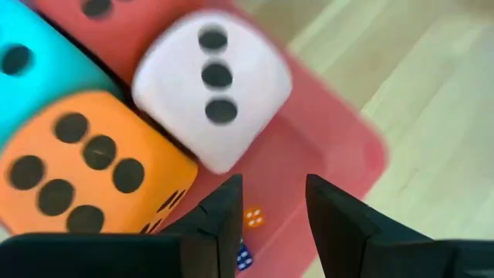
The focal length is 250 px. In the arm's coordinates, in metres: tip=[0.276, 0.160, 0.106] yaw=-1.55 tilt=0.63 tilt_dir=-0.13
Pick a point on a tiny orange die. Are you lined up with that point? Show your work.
Tiny orange die: pixel (253, 218)
Going straight down, the gripper lands at: (249, 198)
Gap right in the image ≈ 0.003 m
Gap up in the image ≈ -0.015 m
Image right, in the arm's axes = (cos(yaw), sin(yaw)) = (cos(-1.55), sin(-1.55)) = (0.021, -1.000)
Image up, in the arm's axes = (-sin(yaw), cos(yaw)) = (1.000, 0.021)
Move = gap right * image right + gap up * image up = 0.003 * (0.021, -1.000) + (-0.015) * (1.000, 0.021) = (-0.015, -0.003) m
Goal = tip + move = (0.276, 0.160) + (-0.015, -0.003) = (0.261, 0.157) m
Distance to move = sqrt((-0.015)^2 + (-0.003)^2) = 0.015 m
Lined up (within 0.02 m)? 0.015 < 0.02, so yes
